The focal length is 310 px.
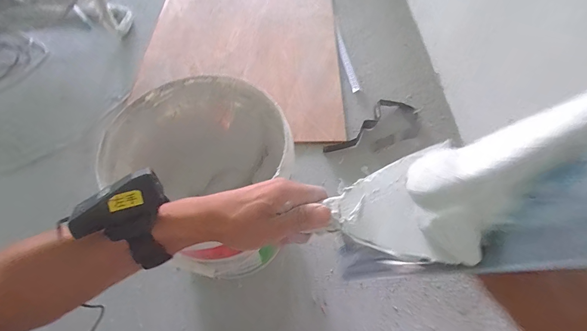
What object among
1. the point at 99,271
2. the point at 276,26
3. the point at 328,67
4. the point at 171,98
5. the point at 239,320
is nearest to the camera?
the point at 99,271

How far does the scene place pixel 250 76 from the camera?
1.057 metres

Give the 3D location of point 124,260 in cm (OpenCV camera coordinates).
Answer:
(-16.5, 9.3, 30.1)

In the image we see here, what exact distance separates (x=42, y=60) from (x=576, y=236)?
5.150 ft

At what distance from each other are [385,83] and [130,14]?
42.41 inches

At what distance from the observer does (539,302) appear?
216mm

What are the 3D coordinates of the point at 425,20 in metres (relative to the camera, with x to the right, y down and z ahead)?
(0.502, -0.553, 1.174)

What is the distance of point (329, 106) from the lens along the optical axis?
0.999 meters

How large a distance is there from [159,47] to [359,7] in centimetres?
81.2

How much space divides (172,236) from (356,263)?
18.4cm

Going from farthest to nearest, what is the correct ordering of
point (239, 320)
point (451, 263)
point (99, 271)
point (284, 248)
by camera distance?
point (284, 248), point (239, 320), point (99, 271), point (451, 263)

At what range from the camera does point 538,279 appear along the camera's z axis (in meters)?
0.219

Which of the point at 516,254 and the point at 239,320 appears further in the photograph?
the point at 239,320

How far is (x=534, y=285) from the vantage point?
22.0cm

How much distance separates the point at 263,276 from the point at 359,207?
53.0 cm

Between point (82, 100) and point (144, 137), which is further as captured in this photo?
point (82, 100)

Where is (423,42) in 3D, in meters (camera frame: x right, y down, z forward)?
(0.482, -0.455, 1.145)

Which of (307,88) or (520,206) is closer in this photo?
(520,206)

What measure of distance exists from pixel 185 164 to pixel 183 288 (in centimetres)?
29.3

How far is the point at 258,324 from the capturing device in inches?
27.22

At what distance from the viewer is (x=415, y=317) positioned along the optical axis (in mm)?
683

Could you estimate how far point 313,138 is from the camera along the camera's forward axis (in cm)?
93.1

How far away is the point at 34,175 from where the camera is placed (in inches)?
40.07
